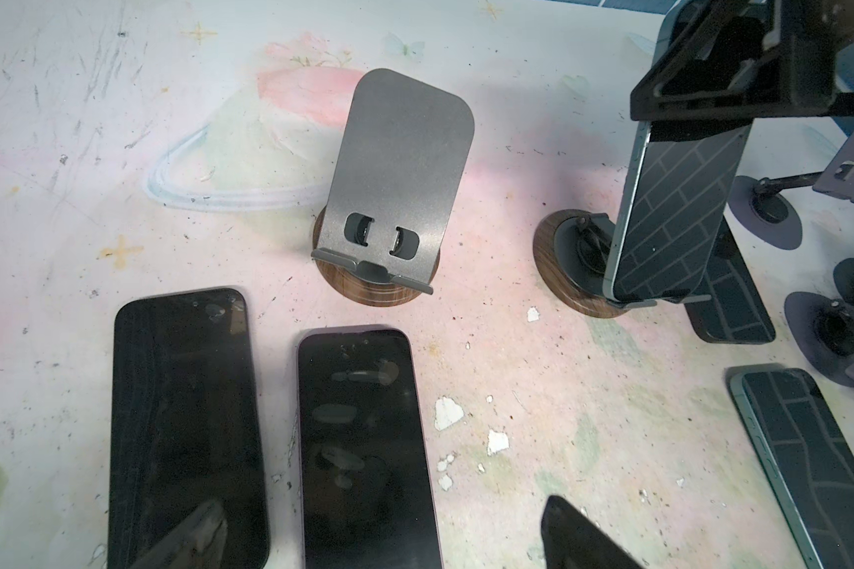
Is the separation between the black phone @ (371, 544) and the tool tip below 4.9 centimeters? Return a boolean. False
